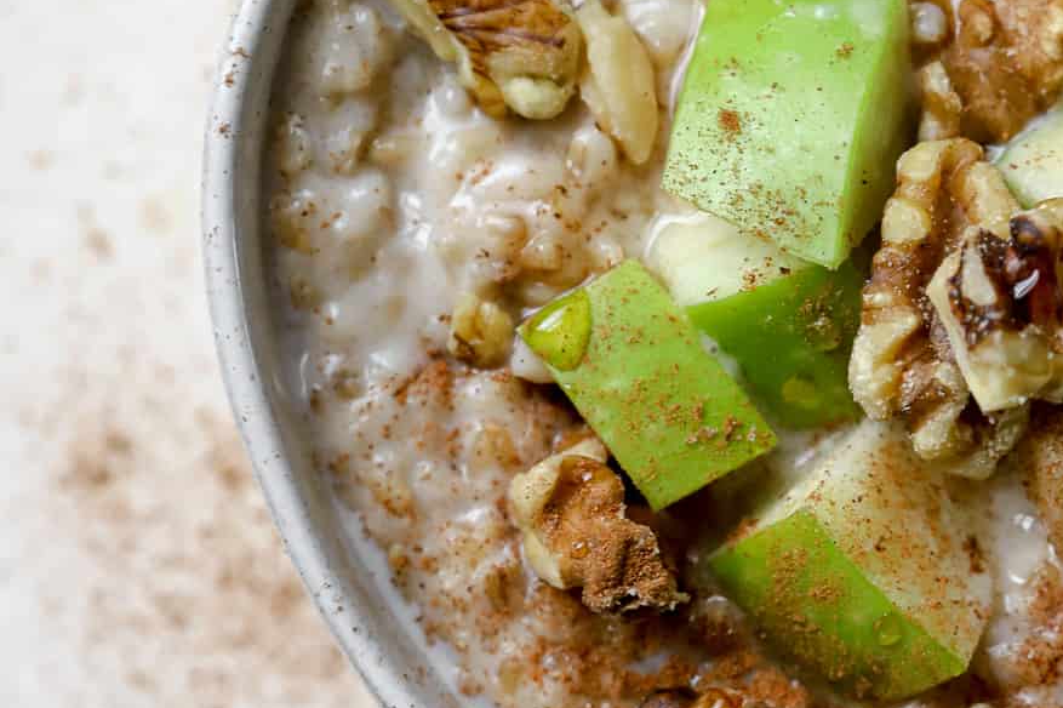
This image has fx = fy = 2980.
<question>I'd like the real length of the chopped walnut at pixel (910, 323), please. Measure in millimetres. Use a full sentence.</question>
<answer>Measured end to end, the chopped walnut at pixel (910, 323) is approximately 27 mm.</answer>
